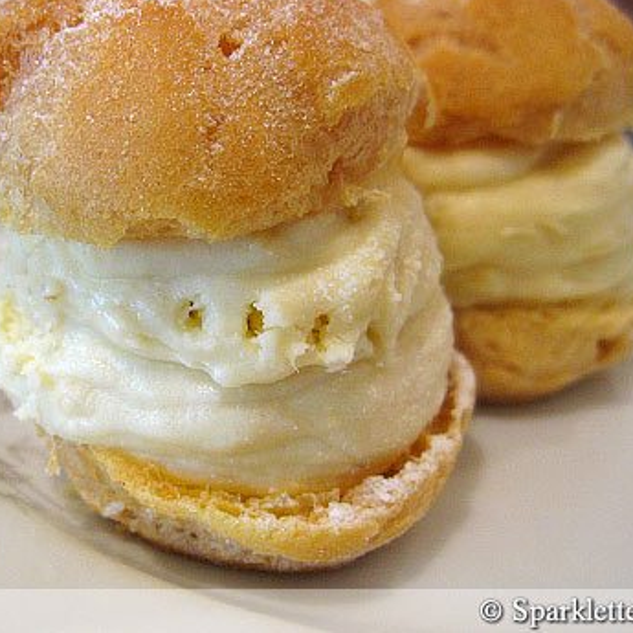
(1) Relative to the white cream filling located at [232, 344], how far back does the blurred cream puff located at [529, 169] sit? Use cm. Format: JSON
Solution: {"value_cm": 4.2}
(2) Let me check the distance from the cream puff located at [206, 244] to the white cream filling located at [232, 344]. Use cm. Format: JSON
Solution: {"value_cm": 1.1}
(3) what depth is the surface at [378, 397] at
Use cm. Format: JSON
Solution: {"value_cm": 15.0}
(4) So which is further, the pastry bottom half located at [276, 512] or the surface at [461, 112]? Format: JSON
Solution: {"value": "surface at [461, 112]"}
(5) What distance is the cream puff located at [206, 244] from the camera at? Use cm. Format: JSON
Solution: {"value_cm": 14.4}
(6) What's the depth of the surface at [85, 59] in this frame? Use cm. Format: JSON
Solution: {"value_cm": 14.0}
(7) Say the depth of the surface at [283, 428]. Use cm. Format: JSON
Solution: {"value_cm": 14.6}
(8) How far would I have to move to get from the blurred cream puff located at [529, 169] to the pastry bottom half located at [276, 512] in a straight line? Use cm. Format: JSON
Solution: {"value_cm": 6.7}
